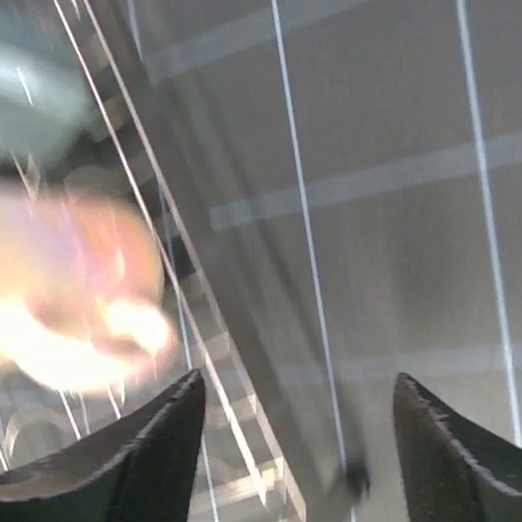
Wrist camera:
With respect to the gripper tips, the lateral displacement of the dish rack at pixel (266, 510) is 1.0 inches to the left.
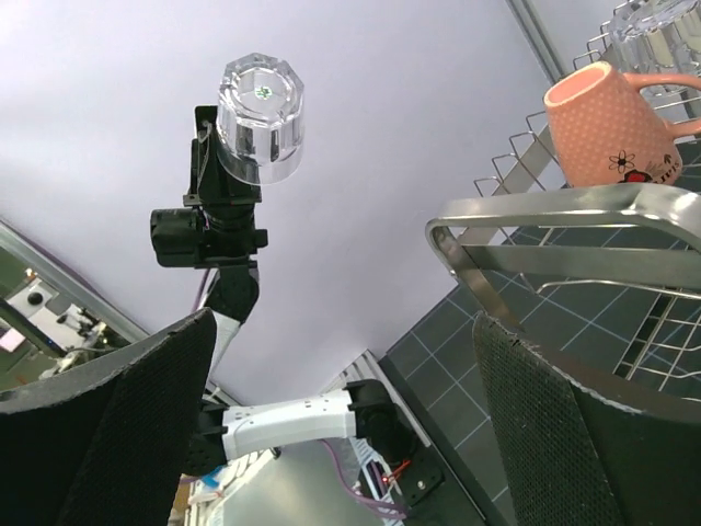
With respect to the gripper tips, the lateral displacement of the dish rack at pixel (524, 208) is 3.9 inches to the right.
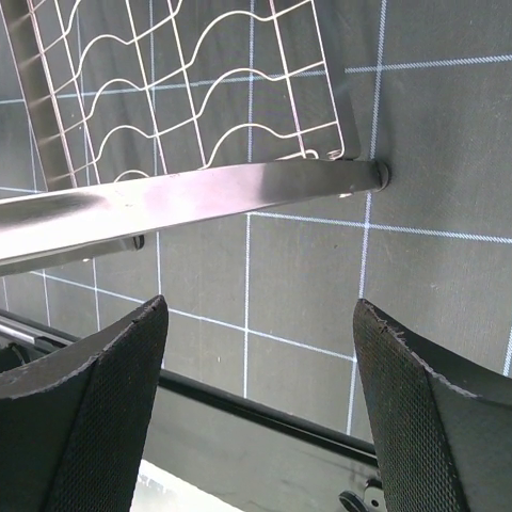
With respect to the gripper tips, the lateral displacement of the dish rack at pixel (145, 152) is 4.6 inches to the left.
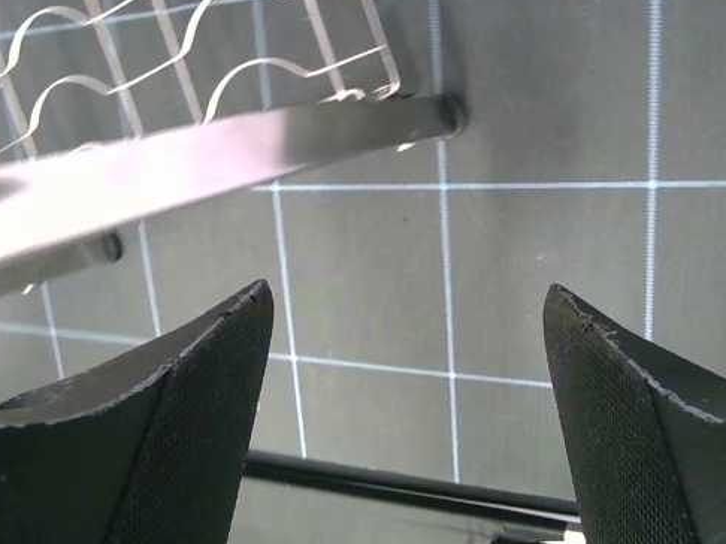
With respect to the gripper tips, the lateral displacement of the dish rack at pixel (35, 199) is 3.2 inches to the left.
